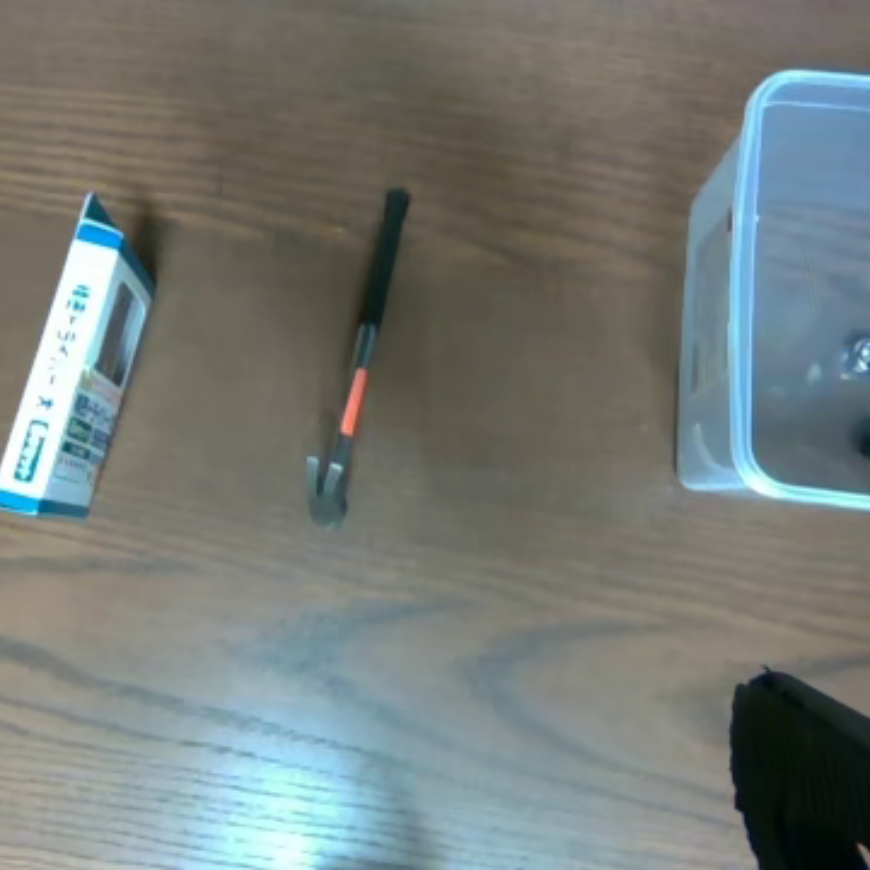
Would a move to the left bring the gripper in line with the box at [78, 383]? Yes.
What's the along-axis gap between the gripper tips and the box at [78, 383]? [cm] Roughly is fine. Number only. 25
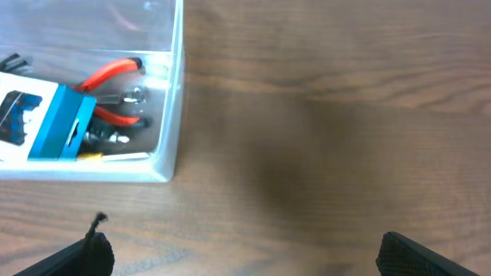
Would a move to the left bring the gripper in line with the container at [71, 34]? Yes.
What's the along-axis gap between the gripper tips and the container? [cm] Roughly is fine. Number only. 30
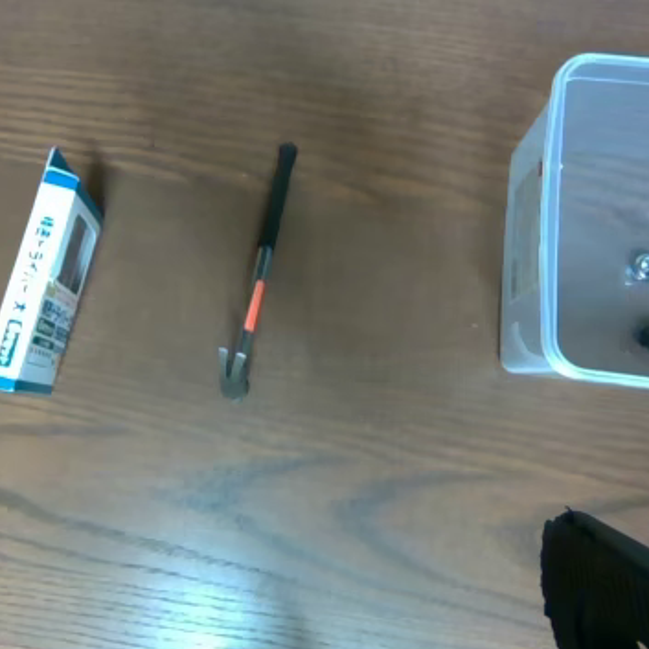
Would a move to the left bring the gripper in line with the box at [41, 302]? Yes.
What's the along-axis gap between the gripper tips and the box at [41, 302]? [cm] Roughly is fine. Number only. 25
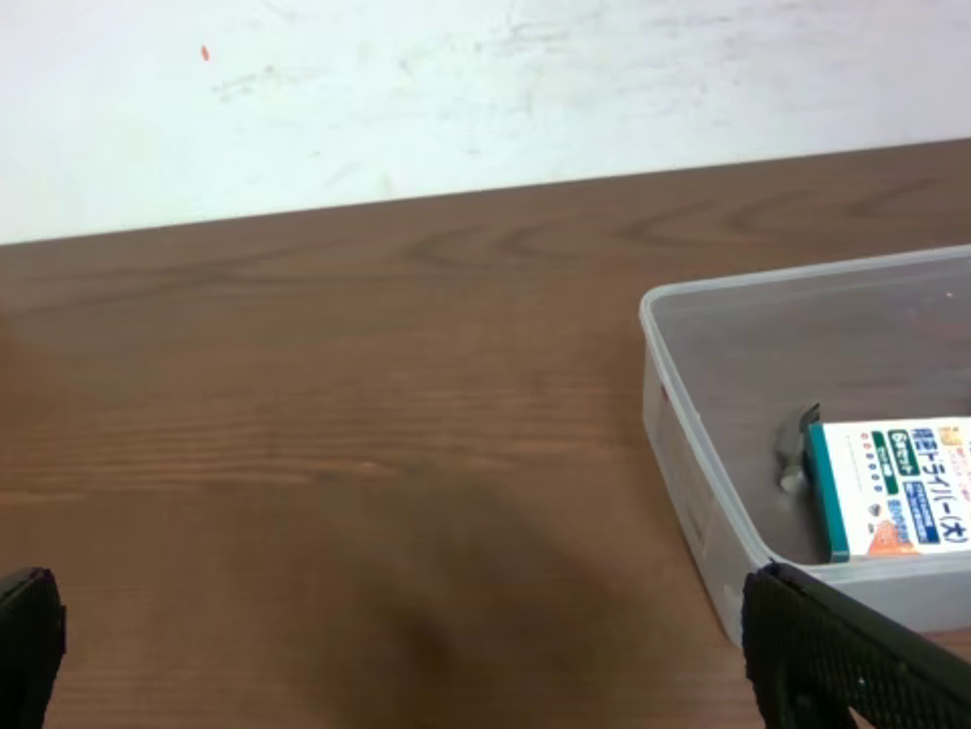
Would a move to the left bring the gripper in line with the container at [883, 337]? No.
What's the along-axis gap between the gripper tips and the container? [cm] Roughly is fine. Number only. 32
